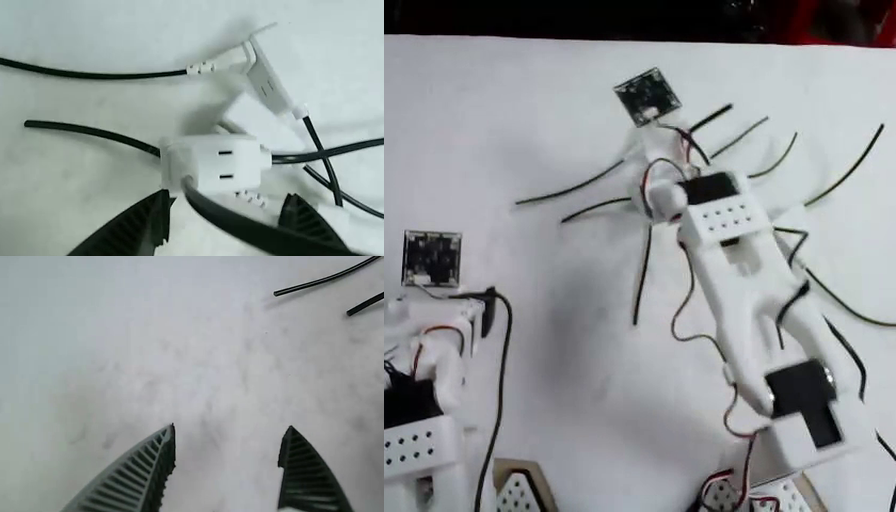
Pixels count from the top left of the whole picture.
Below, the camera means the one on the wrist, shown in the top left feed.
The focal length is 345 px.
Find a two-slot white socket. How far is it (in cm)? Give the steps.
Pixel: (219, 164)
Edges: (215, 134), (217, 192)
Apparent size = √((217 - 215)² + (192 - 134)²) = 58 px
Actual size ≈ 3.0 cm
Distance from the camera = focal length × actual size / apparent size = 345 × 3.0 / 58 = 17.8 cm
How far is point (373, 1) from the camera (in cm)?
24.6
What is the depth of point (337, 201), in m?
0.214
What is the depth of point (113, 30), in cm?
21.8
